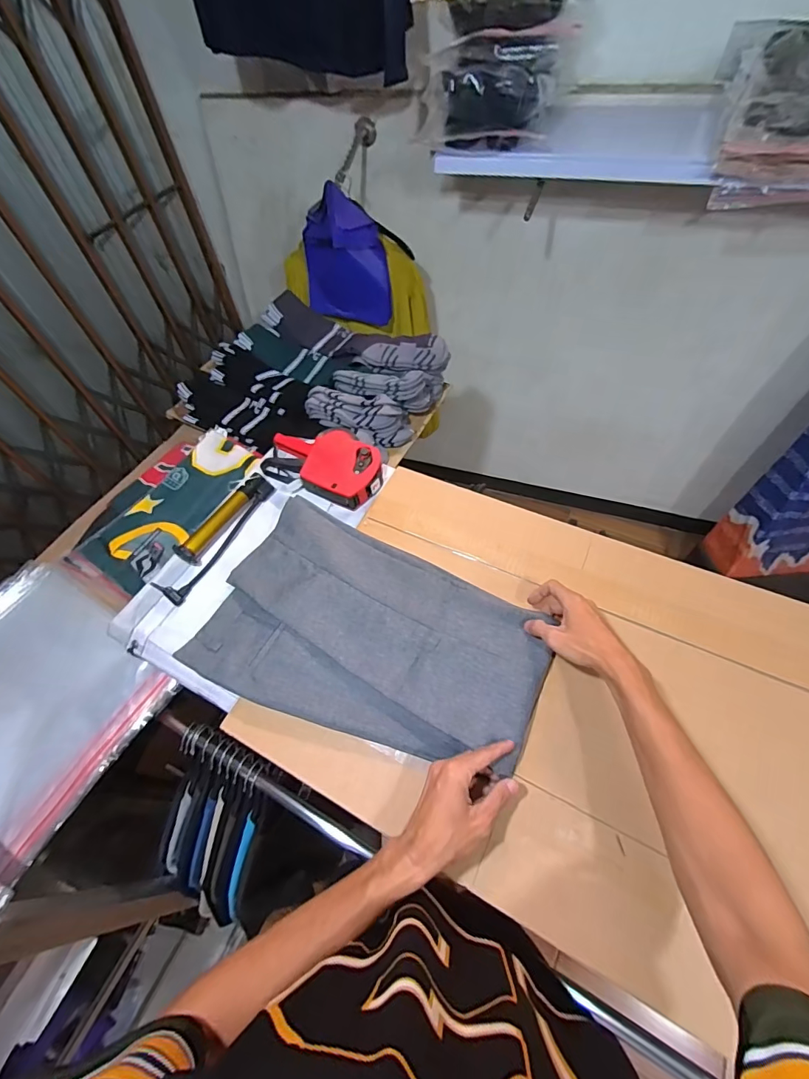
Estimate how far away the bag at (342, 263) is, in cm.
126.1
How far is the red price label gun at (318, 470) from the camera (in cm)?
81.3
